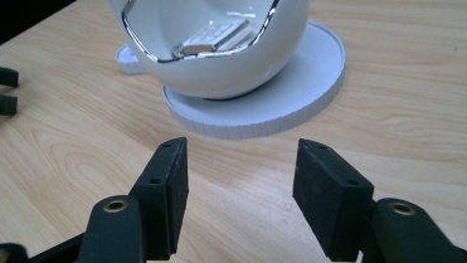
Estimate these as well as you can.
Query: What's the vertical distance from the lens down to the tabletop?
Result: 15.9 cm
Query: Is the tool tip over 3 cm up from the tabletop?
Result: yes
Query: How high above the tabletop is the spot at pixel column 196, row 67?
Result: 6.4 cm
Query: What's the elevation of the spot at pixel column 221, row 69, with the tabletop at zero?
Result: 6.0 cm
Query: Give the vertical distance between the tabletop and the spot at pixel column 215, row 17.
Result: 4.7 cm
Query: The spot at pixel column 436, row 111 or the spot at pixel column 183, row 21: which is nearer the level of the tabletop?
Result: the spot at pixel column 436, row 111
